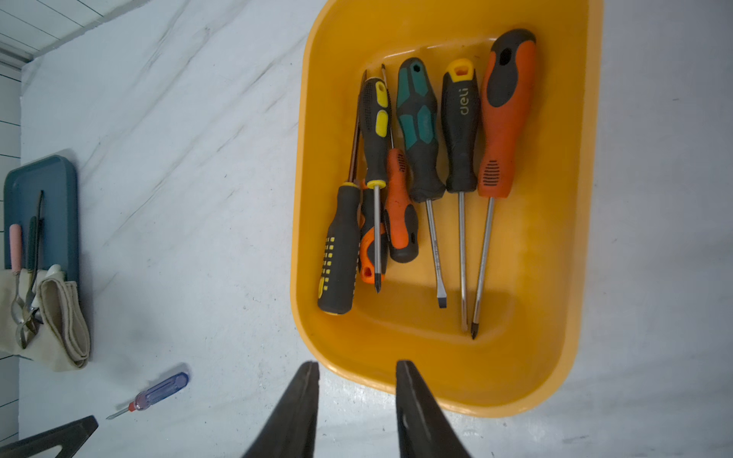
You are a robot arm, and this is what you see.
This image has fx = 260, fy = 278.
how far do the fingers have to go forward to get to the screwdriver seen at x=152, y=396

That'd be 0.126 m.

Please say if the screwdriver seen at x=152, y=396 is on the left or right of the tool.

I'm going with left.

